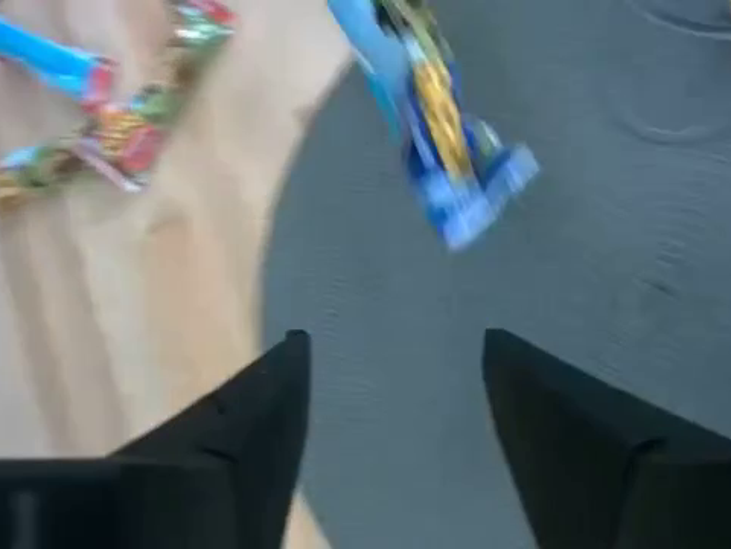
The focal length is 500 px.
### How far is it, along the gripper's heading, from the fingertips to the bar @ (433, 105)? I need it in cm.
roughly 4.2 centimetres

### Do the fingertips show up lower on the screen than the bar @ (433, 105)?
yes

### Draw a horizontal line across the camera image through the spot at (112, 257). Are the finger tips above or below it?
below

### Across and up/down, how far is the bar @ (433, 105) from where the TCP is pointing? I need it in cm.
0.8 centimetres right, 5.1 centimetres up

